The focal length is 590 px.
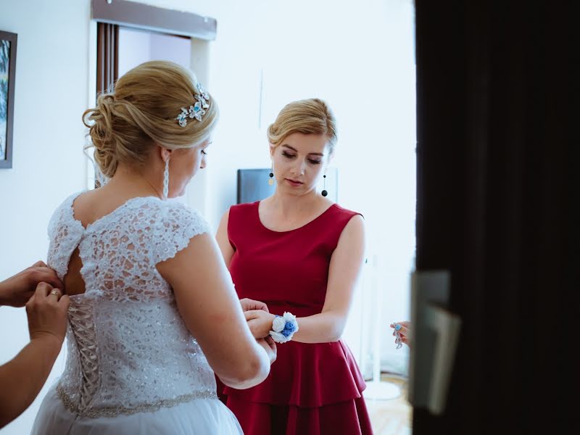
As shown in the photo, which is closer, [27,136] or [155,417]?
[155,417]

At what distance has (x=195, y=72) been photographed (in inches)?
143

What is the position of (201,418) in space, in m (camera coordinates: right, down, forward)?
(-0.18, 0.41, 1.20)

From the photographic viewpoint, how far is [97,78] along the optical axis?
3.13 metres

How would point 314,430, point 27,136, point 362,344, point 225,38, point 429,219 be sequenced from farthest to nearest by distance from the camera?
point 362,344
point 225,38
point 27,136
point 314,430
point 429,219

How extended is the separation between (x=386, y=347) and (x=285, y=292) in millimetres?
3362

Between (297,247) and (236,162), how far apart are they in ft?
6.94

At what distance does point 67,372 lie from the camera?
1247 millimetres

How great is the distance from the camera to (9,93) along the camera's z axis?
2667 millimetres

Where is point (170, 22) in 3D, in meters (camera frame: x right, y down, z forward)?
(-0.67, -1.11, 3.32)

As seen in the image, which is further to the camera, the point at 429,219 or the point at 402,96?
the point at 402,96

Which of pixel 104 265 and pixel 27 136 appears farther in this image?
pixel 27 136

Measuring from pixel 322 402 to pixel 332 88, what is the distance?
3085 mm

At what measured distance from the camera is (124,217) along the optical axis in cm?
111

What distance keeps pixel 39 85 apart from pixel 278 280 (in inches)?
70.1

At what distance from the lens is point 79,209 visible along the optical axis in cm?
119

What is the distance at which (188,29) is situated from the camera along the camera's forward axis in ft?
11.2

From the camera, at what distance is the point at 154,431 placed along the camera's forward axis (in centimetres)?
115

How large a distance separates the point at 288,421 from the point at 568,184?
4.29 ft

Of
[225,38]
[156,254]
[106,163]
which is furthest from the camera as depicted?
[225,38]

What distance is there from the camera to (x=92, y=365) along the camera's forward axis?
46.1 inches

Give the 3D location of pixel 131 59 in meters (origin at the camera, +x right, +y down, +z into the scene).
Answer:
(-1.34, -1.33, 4.97)

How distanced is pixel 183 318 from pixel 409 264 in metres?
3.63
